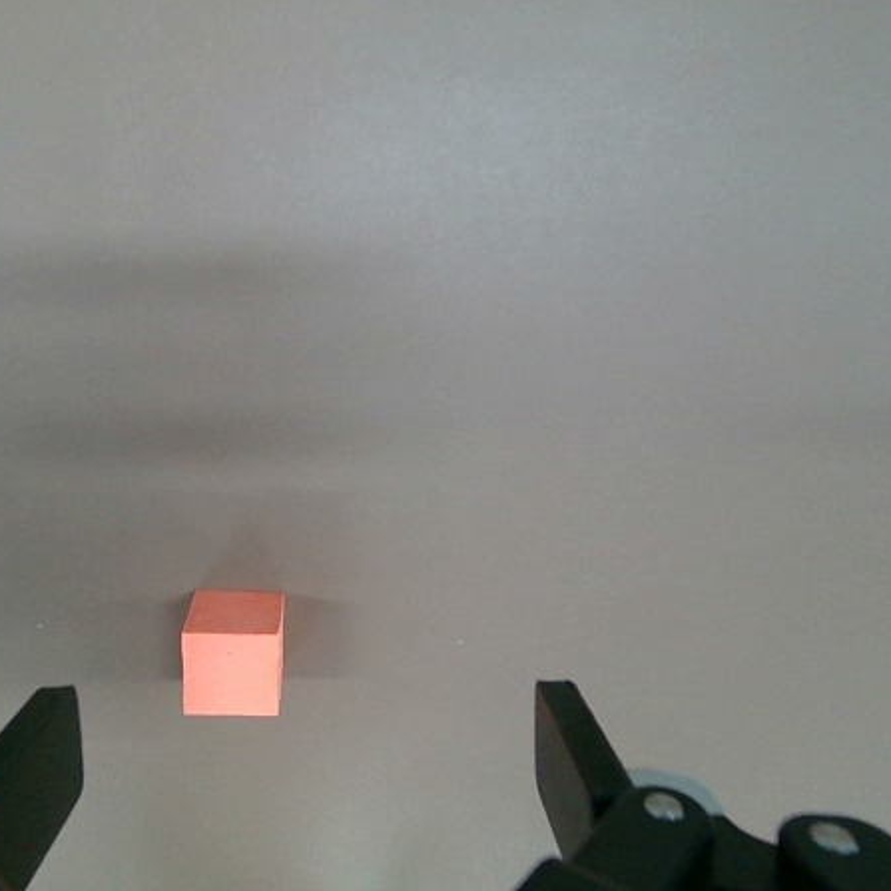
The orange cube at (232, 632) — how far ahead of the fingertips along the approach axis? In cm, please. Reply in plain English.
Ignoring sideways offset, the orange cube at (232, 632) is ahead of the fingertips along the gripper's axis by 31.5 cm.

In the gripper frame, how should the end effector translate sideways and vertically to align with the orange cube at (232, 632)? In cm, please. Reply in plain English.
The sideways and vertical offset from the gripper's axis to the orange cube at (232, 632) is 6.7 cm left and 11.5 cm down.

